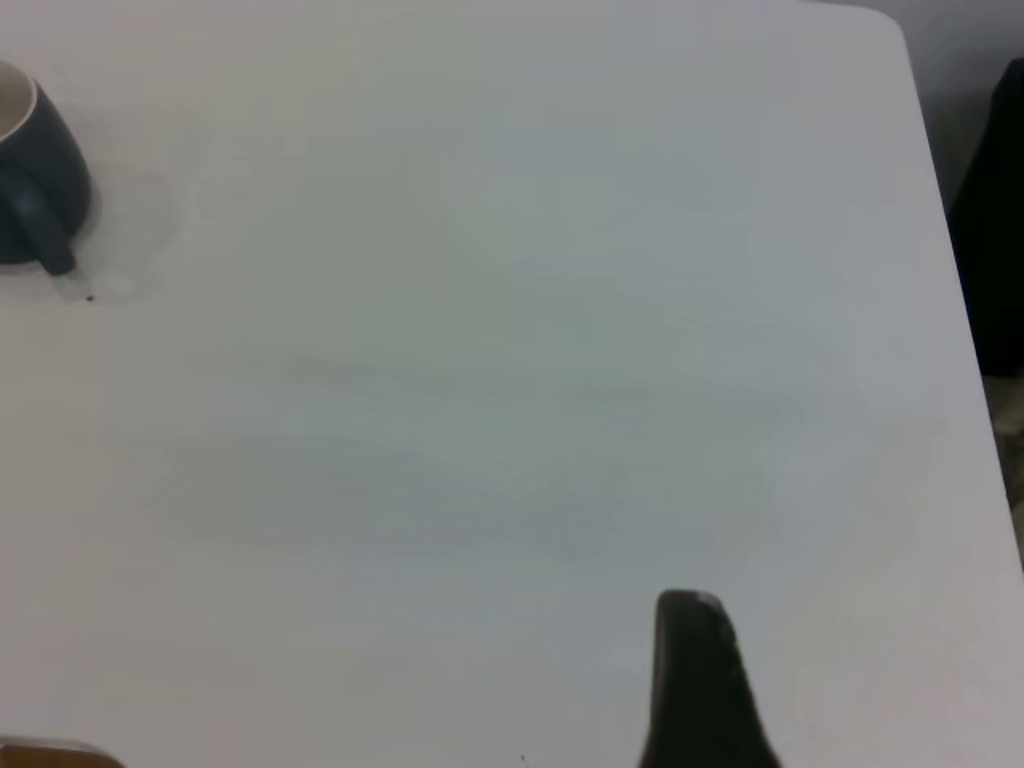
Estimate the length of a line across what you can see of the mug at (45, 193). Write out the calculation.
Actual size ≈ 9.2 cm
Endpoints: (45, 95), (45, 268)
Size in the image = 268 - 95 = 173 px
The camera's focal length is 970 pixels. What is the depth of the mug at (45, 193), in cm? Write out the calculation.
Depth = focal length × actual size / size in the image = 970 × 9.2 / 173 = 51.6 cm
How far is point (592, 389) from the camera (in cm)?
53.6
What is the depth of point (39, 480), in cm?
49.2
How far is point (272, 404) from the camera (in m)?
0.521
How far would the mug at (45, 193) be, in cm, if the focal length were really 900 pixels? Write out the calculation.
Depth = focal length × actual size / size in the image = 900 × 9.2 / 173 = 47.9 cm
